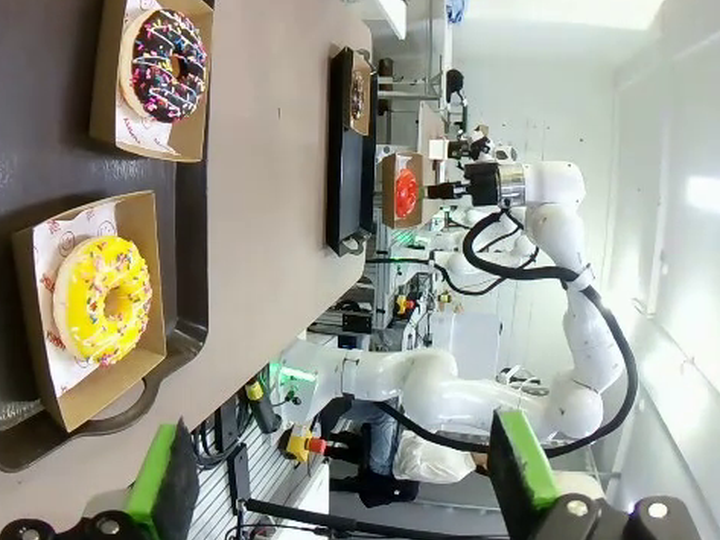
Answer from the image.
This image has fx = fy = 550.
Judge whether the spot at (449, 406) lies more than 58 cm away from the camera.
yes
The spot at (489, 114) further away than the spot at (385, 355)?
yes
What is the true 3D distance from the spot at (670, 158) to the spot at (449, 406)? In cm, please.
Measured point to point, the spot at (670, 158) and the spot at (449, 406) are 355.5 cm apart.
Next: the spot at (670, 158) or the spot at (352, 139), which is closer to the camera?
When the spot at (670, 158) and the spot at (352, 139) are compared by distance to the camera, the closer is the spot at (352, 139).
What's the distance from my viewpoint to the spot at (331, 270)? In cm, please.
The camera sees the spot at (331, 270) at a depth of 104.6 cm.
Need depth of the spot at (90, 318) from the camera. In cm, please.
Measured from the camera, the spot at (90, 318) is 34.3 cm away.
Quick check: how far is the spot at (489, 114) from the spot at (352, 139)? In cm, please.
Going straight from the spot at (489, 114) to the spot at (352, 139) covers 396.3 cm.
